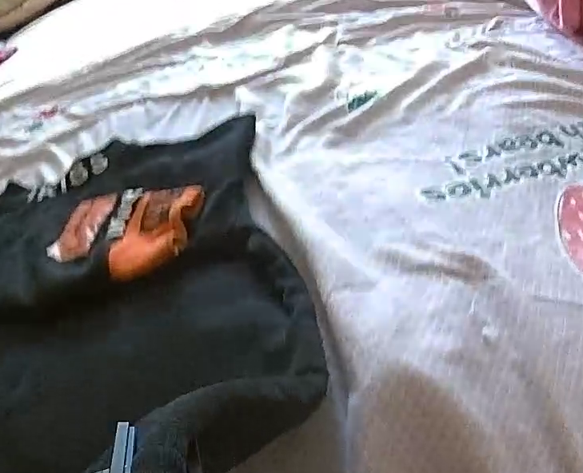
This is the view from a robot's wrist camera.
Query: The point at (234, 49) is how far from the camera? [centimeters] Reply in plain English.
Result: The z-distance from the camera to the point at (234, 49) is 64.5 centimeters.
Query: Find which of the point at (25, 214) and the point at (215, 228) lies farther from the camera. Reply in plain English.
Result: Between the point at (25, 214) and the point at (215, 228), the more distant from the lens is the point at (25, 214).
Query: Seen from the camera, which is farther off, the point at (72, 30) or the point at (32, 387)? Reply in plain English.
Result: Comparing the point at (72, 30) with the point at (32, 387), the object at greater depth is the point at (72, 30).
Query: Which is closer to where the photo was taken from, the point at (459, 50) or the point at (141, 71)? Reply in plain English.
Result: Measured from the camera, the closer of the point at (459, 50) and the point at (141, 71) is the point at (459, 50).
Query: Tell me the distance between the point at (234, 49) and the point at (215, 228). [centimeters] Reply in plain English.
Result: The Euclidean distance from the point at (234, 49) to the point at (215, 228) measures 41.3 centimeters.
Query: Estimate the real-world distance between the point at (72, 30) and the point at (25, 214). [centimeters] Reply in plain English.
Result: The point at (25, 214) lies at a distance from the point at (72, 30) of about 102.6 centimeters.
